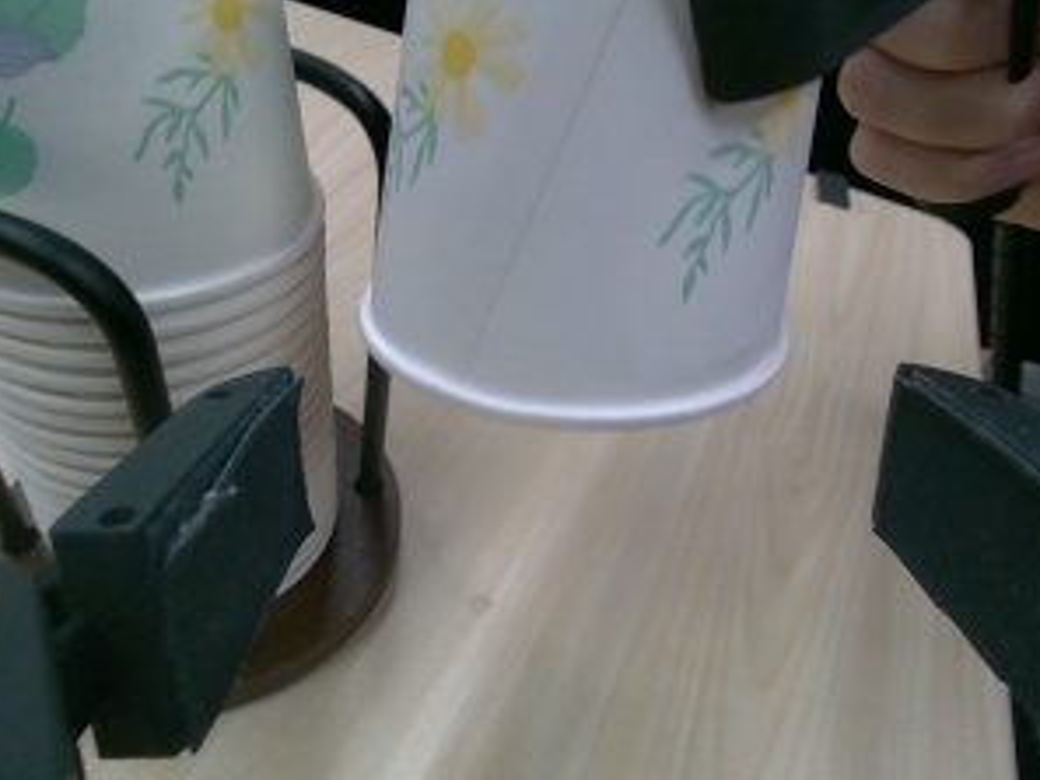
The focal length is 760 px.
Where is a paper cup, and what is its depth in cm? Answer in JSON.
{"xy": [576, 299], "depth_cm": 9.7}
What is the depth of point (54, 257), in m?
0.104
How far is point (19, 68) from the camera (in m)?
0.101
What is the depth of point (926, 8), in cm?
14.7
